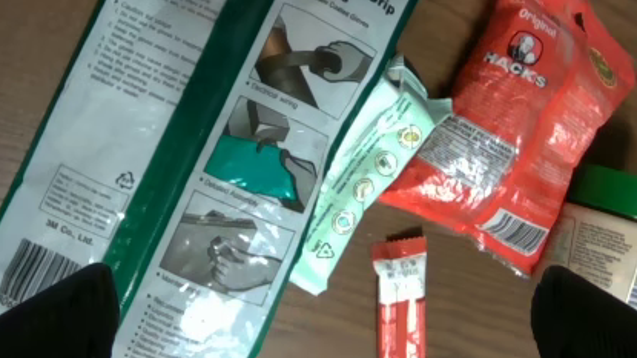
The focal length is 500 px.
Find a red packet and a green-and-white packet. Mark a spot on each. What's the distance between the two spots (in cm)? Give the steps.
Red packet: at (398, 255), depth: about 28.5 cm
Green-and-white packet: at (398, 117), depth: about 25.5 cm
Gap in the image plane: about 7.9 cm
Depth gap = 28.5 - 25.5 = 3.0 cm
Total distance = sqrt(gap in the image plane^2 + depth gap^2) = sqrt(7.9^2 + 3.0^2) = 8.5 cm
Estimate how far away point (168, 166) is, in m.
0.226
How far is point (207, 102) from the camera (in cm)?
22.8
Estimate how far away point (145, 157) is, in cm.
22.6
